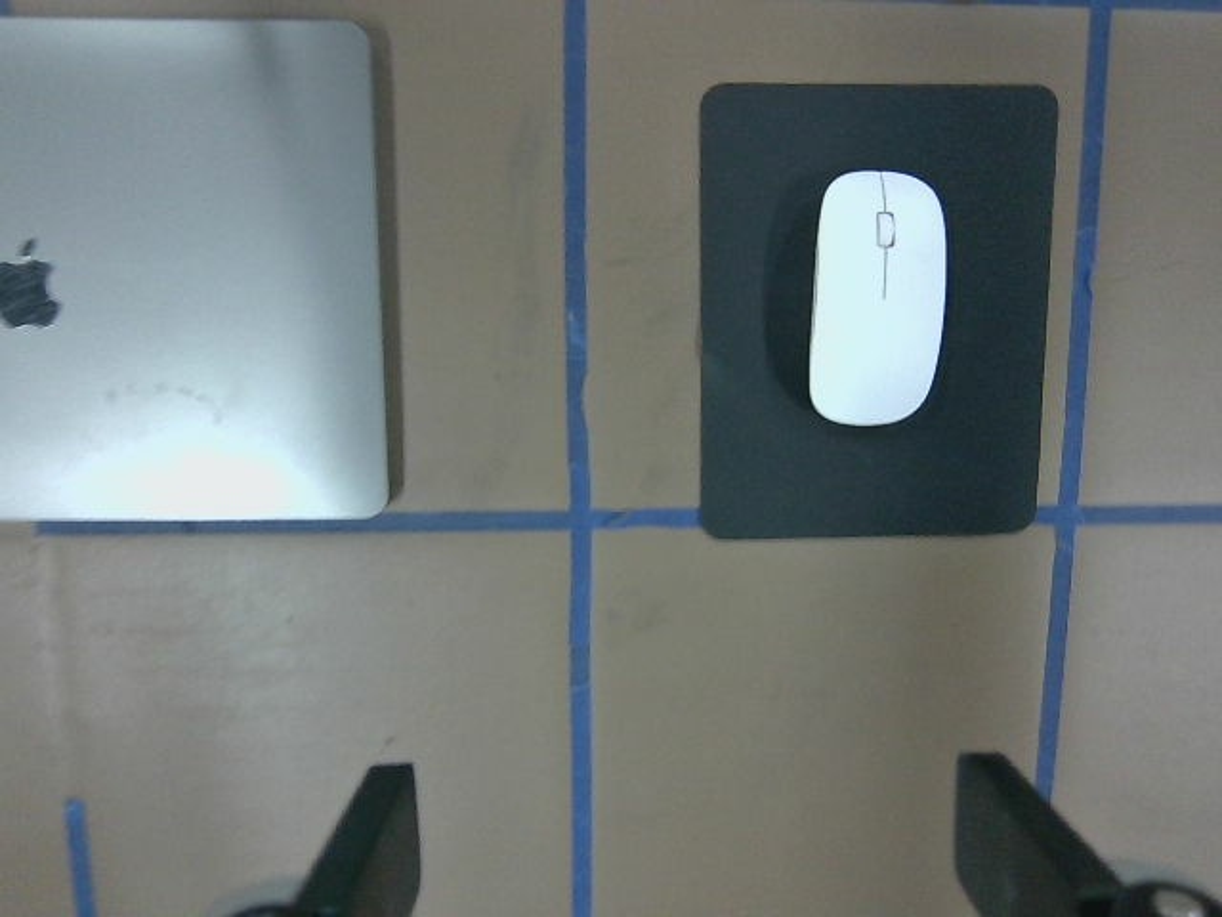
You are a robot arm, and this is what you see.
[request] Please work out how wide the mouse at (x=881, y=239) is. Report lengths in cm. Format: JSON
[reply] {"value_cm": 5.8}
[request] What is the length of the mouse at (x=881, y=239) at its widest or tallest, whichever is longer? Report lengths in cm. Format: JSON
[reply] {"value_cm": 11.1}
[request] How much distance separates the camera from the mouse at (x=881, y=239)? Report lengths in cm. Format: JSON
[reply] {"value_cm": 38.6}
